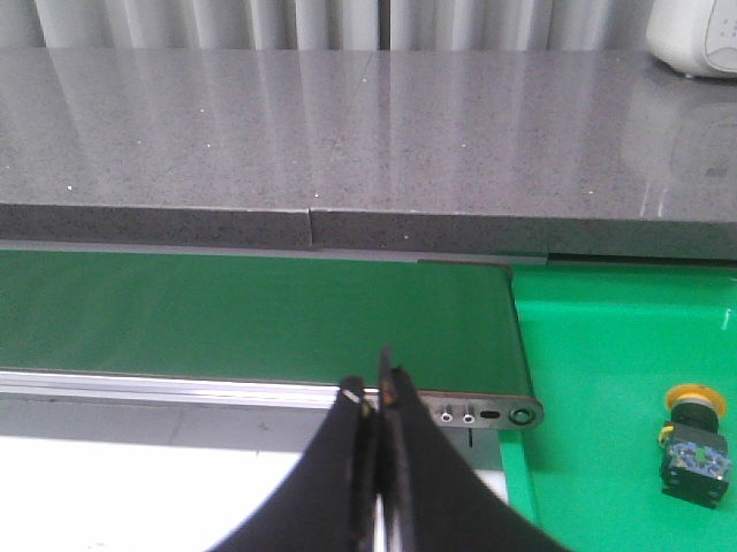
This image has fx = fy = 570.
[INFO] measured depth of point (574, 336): 511 millimeters
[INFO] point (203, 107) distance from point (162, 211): 303 millimeters
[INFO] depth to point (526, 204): 524 millimeters
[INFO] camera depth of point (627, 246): 509 millimeters
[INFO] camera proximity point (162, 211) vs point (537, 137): Point (162, 211)
